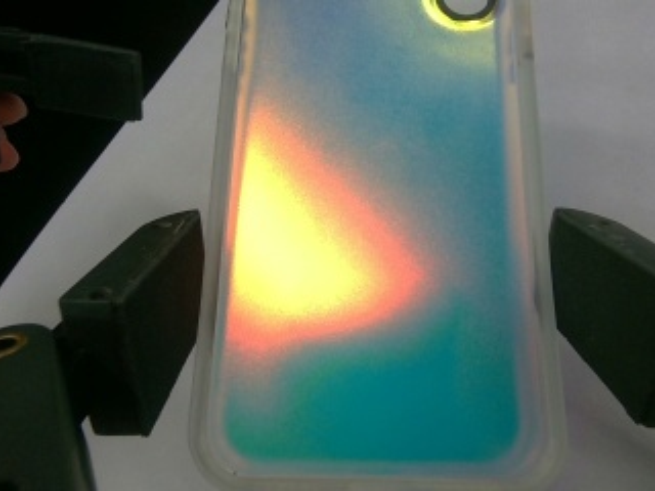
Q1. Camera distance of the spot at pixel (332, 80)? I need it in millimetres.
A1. 93

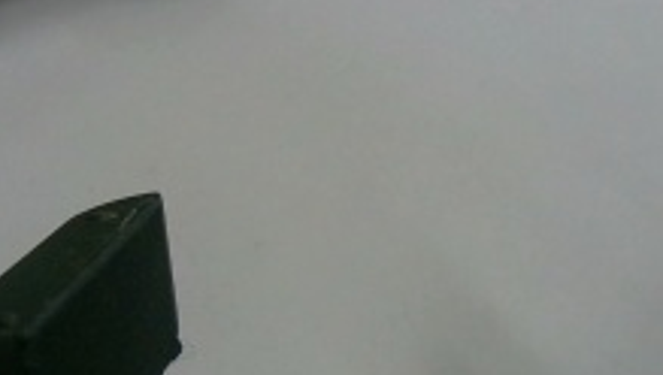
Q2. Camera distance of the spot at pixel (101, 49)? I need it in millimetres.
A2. 324

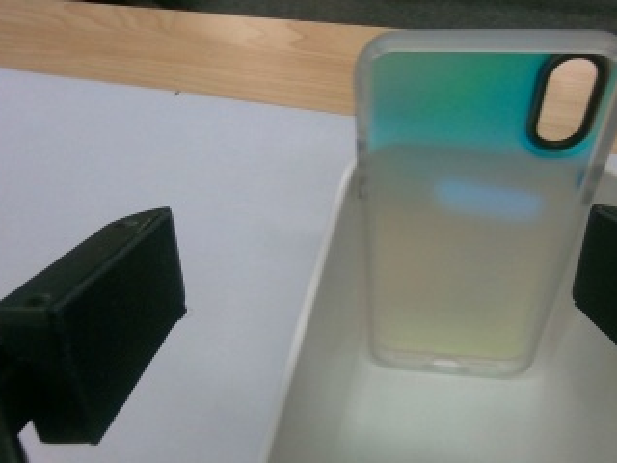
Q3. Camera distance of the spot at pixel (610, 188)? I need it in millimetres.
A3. 126

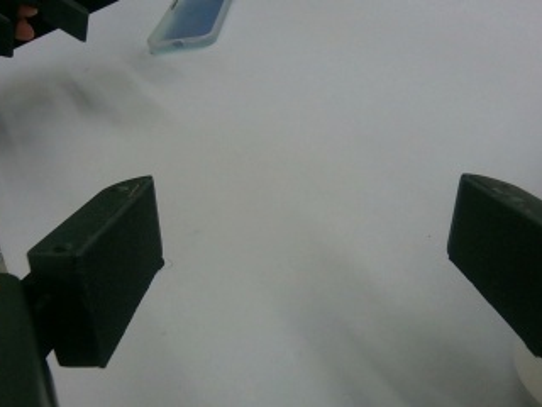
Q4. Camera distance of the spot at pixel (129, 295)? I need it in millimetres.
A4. 83

